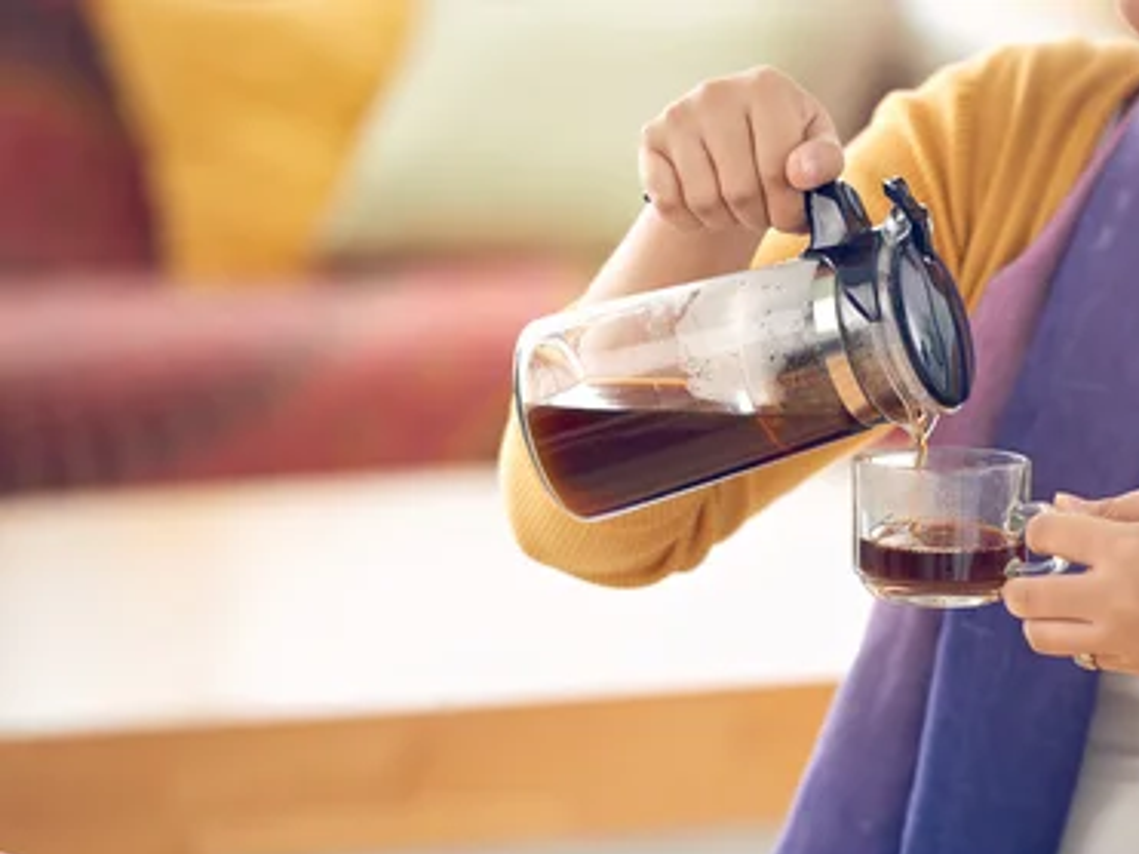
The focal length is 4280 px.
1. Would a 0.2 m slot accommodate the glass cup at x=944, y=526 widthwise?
Yes.
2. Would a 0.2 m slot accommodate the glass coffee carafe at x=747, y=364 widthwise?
Yes.
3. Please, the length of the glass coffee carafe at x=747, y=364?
0.24 m or so.
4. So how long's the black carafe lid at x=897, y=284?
It's about 0.13 m long.
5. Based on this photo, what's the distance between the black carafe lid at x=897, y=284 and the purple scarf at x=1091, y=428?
It's about 0.49 m.
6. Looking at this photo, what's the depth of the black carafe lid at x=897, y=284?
2.17 m, roughly.
